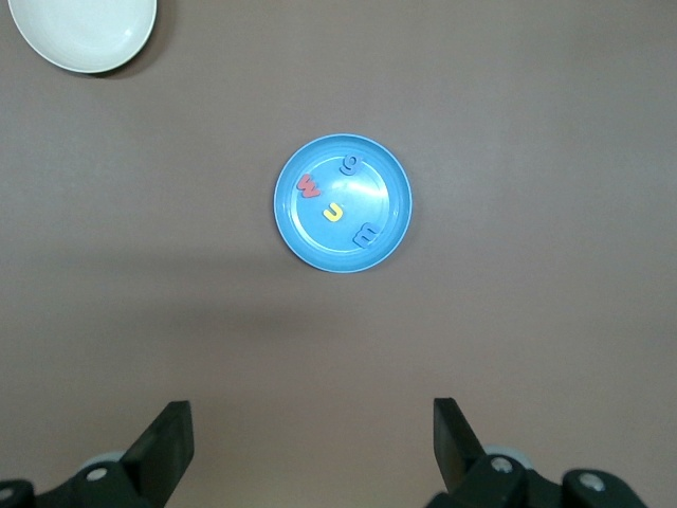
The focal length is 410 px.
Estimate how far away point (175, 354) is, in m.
0.63
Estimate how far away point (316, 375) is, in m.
0.64
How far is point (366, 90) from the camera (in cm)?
58.9
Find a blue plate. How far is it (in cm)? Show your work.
Location: (382, 188)
Edge pixels: (273, 203), (412, 203)
Apparent size = 412 − 273 = 139 px
Real size ≈ 19.8 cm
Depth = focal length × real size / apparent size = 410 × 19.8 / 139 = 58.4 cm
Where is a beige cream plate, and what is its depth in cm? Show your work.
Location: (85, 32)
Edge pixels: (22, 37), (149, 37)
Apparent size = 149 − 22 = 127 px
Real size ≈ 17.3 cm
Depth = focal length × real size / apparent size = 410 × 17.3 / 127 = 55.9 cm
